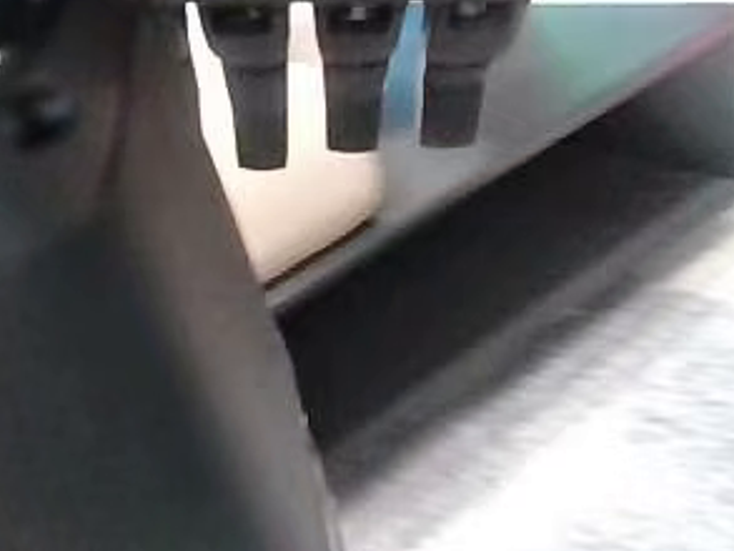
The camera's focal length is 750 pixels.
Find the depth of the spot at pixel column 677, row 314.
a) 0.24 meters
b) 0.68 meters
c) 1.13 meters
d) 0.40 meters
=> b
Checking: how far is the spot at pixel column 181, row 106 from the spot at pixel column 710, row 31?
a) 1.09 meters
b) 0.69 meters
=> b
depth from camera for the spot at pixel column 492, row 43
a) 0.04 meters
b) 0.07 meters
c) 0.12 meters
d) 0.02 meters
=> c
Need the camera-distance difference: the spot at pixel column 732, row 136 minus the spot at pixel column 181, row 106.
a) 1.54 meters
b) 1.01 meters
c) 2.34 meters
d) 0.66 meters
=> d
Which is the closer of the two, the spot at pixel column 710, row 31 or the spot at pixel column 159, row 467?
a) the spot at pixel column 159, row 467
b) the spot at pixel column 710, row 31
=> a
Camera-to-spot at pixel column 552, row 361 range?
a) 1.31 meters
b) 2.50 meters
c) 0.68 meters
=> c
